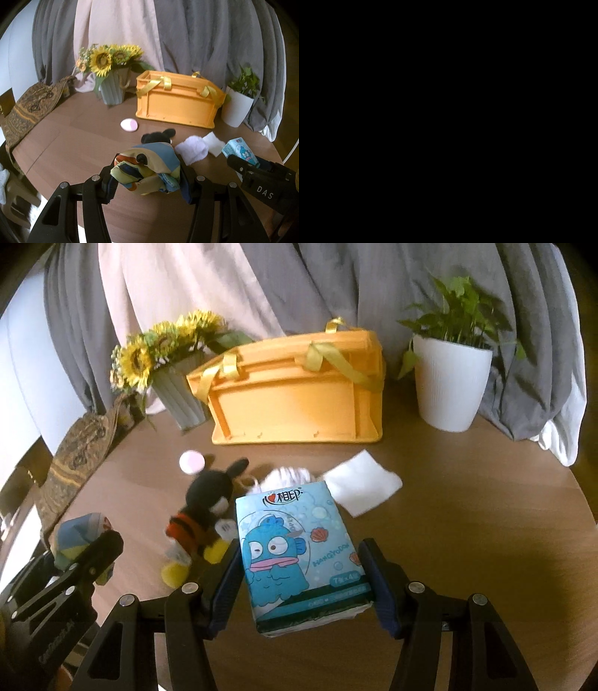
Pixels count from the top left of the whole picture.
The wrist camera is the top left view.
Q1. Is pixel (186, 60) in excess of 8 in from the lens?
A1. yep

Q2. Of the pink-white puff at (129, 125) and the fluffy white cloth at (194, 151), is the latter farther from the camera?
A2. nope

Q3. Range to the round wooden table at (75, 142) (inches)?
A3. 11.5 in

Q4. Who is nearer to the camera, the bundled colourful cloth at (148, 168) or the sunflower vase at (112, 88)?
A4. the bundled colourful cloth

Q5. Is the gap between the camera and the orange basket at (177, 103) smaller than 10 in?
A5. nope

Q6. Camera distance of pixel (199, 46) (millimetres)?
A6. 385 mm

